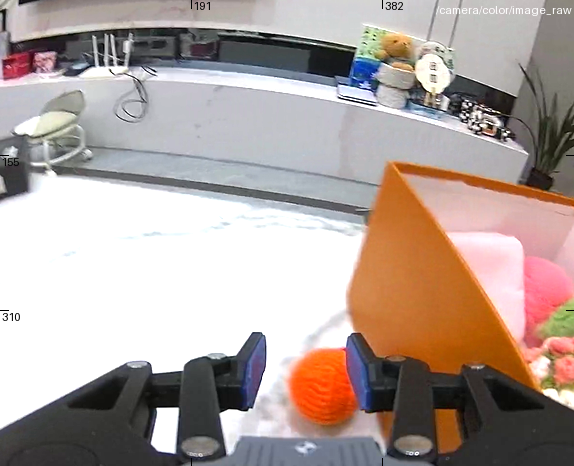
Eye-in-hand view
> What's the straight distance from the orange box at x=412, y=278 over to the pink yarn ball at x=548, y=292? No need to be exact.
~6in
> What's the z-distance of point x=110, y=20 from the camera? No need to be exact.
~52in
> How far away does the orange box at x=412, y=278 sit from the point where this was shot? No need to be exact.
~7in
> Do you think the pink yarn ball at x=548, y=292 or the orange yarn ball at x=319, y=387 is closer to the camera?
the orange yarn ball
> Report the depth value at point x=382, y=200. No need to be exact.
~9in
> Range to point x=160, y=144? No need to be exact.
~55in
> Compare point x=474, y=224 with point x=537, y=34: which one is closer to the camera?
point x=474, y=224
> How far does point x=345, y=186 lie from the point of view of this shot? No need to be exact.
~54in
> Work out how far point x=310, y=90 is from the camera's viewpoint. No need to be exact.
~52in
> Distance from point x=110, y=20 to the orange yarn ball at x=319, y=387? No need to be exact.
~70in
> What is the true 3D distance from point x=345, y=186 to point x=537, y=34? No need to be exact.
~46in
